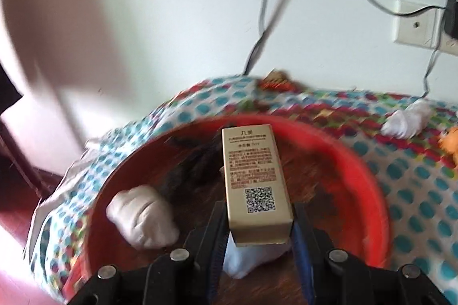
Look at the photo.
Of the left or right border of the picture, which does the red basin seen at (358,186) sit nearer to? right
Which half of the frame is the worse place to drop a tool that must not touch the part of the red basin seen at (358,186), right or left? right
